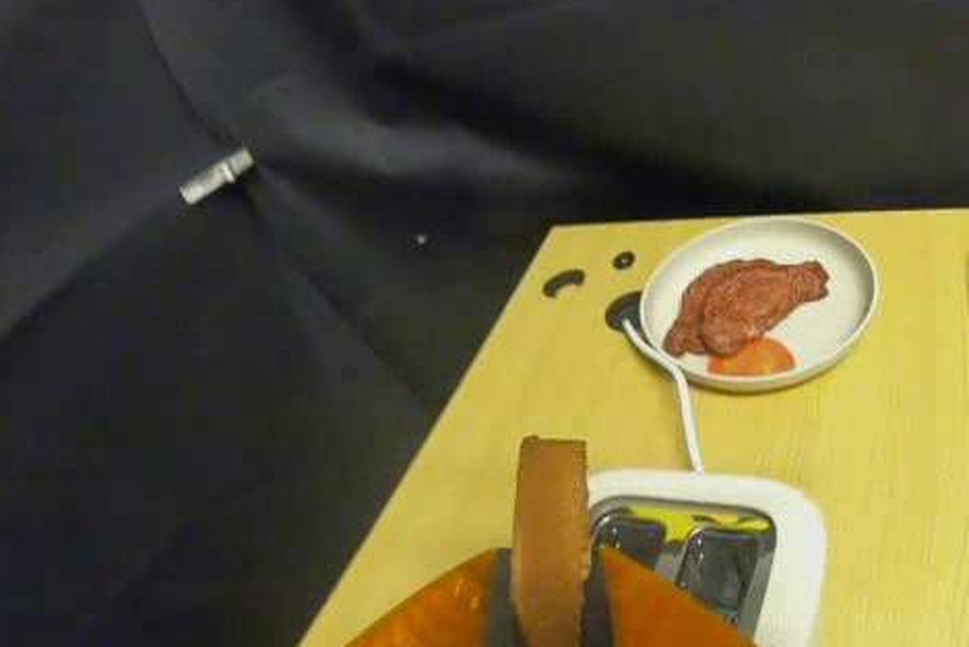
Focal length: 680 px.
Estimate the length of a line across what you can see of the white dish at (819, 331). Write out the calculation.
Actual span ≈ 19.8 cm
Edges: (641, 304), (874, 304)
Span in the image = 874 - 641 = 233 px
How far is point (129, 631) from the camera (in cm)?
59.4
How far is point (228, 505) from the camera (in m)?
0.747
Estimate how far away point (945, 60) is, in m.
0.506
